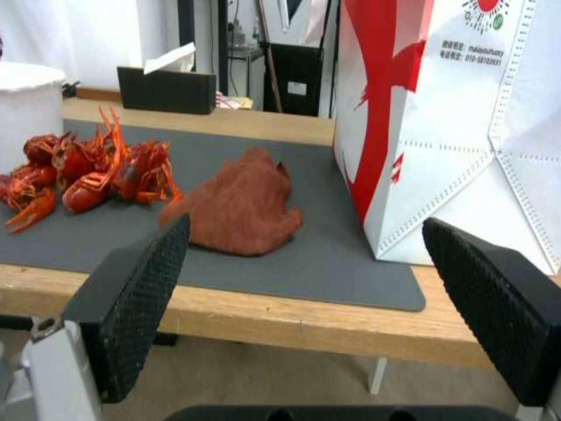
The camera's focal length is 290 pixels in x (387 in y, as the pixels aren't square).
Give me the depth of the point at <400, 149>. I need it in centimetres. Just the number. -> 26.7
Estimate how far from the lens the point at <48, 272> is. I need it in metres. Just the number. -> 0.251
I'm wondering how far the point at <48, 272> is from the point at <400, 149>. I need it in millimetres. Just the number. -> 328
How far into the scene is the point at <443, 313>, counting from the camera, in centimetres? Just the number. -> 25.5
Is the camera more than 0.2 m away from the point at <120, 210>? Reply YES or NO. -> YES
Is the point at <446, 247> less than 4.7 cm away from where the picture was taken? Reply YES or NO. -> NO
